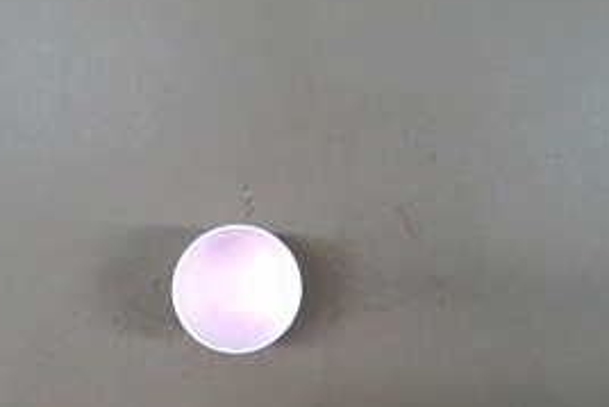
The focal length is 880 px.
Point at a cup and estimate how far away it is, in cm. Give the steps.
Pixel: (235, 289)
Endpoints: (171, 289), (303, 289)
Span in pixels = 303 - 171 = 132 px
Actual span ≈ 8.4 cm
Depth = focal length · actual span / span in pixels = 880 · 8.4 / 132 = 56.0 cm
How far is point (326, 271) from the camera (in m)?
0.604
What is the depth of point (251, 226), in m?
0.601
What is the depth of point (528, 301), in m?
0.601
